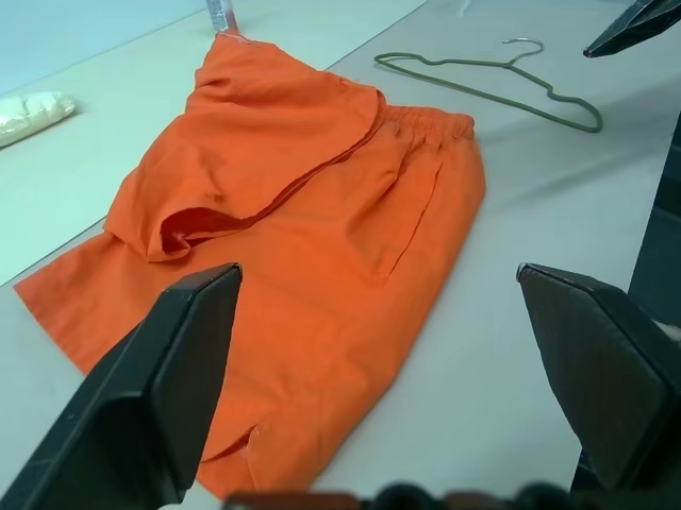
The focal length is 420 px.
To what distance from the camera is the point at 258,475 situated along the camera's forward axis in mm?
191

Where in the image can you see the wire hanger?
(492, 81)

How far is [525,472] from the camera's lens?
0.19m

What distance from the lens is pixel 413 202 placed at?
0.33m

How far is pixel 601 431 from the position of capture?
2.85 inches

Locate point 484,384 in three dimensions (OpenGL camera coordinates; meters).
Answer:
(0.079, -0.071, -0.226)

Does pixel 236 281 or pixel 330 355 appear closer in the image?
pixel 236 281

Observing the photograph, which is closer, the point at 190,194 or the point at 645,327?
the point at 645,327

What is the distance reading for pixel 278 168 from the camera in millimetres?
368

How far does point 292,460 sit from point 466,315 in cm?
13.3

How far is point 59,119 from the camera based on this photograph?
0.49 meters

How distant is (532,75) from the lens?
47.5 cm

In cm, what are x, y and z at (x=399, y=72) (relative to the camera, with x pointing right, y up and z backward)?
(7.5, 22.5, -52.1)

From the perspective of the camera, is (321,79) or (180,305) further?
(321,79)

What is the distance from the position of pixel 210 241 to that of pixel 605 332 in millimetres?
282

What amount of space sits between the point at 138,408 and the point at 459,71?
21.00 inches

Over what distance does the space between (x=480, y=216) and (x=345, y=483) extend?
21.5cm

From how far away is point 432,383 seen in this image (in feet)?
0.75
